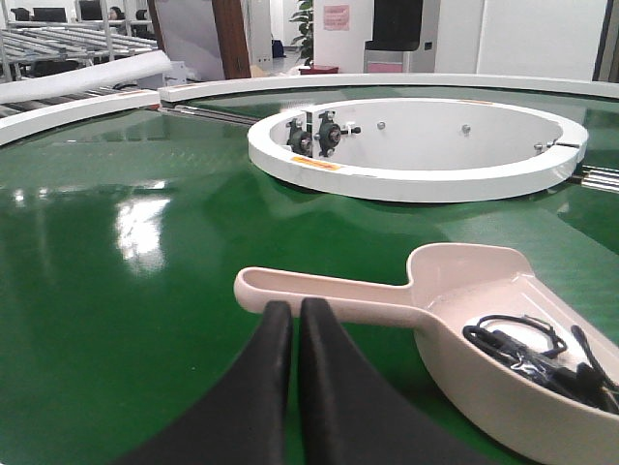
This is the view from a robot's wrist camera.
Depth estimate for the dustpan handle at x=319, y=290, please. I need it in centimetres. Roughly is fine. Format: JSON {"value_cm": 31}
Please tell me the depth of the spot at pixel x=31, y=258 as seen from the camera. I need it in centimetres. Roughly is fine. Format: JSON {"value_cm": 52}
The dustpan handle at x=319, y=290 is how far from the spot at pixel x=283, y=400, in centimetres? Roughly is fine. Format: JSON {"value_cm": 23}
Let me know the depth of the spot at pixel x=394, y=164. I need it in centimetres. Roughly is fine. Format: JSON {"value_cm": 118}
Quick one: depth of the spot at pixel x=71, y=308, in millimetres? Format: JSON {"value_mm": 428}
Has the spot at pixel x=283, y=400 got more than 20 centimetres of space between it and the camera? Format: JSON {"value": false}
